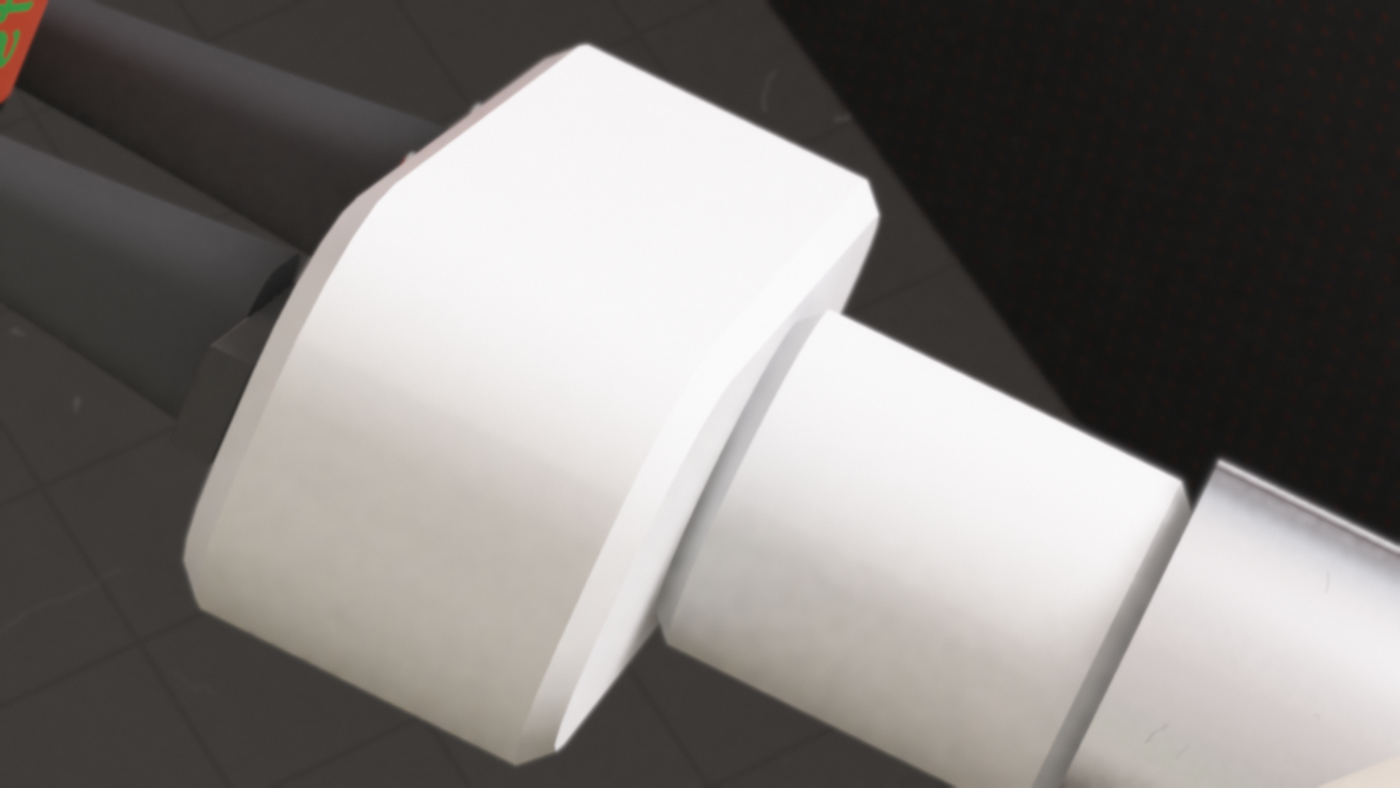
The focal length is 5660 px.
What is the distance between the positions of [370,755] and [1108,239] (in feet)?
1.80

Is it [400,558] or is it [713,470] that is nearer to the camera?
[400,558]

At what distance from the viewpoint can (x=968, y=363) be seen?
114.0cm

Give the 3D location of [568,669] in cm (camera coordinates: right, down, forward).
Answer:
(-1.5, 3.1, 63.7)

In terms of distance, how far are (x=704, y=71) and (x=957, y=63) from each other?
460 millimetres

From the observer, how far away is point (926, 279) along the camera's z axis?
115.0 centimetres

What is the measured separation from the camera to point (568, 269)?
647 millimetres

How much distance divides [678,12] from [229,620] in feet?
1.77

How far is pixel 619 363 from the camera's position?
635 mm

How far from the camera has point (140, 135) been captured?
0.74 metres

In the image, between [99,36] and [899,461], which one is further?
[99,36]

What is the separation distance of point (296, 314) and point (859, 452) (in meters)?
0.08

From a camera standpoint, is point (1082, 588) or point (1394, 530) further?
point (1394, 530)

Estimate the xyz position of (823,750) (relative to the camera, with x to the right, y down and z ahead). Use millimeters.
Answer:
(24, 68, 1088)

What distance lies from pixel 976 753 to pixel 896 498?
0.108 ft

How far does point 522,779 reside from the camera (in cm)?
107.8

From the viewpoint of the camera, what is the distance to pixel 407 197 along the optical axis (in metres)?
0.65

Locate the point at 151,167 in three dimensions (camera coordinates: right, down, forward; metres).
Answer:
(-0.111, -0.046, 1.149)

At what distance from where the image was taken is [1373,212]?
1.44m

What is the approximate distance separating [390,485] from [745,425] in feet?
0.20

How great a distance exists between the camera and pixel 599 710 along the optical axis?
108.8 cm

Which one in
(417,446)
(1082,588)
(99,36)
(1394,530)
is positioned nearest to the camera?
(417,446)

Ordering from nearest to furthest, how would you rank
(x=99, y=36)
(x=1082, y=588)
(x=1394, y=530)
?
(x=1082, y=588), (x=99, y=36), (x=1394, y=530)
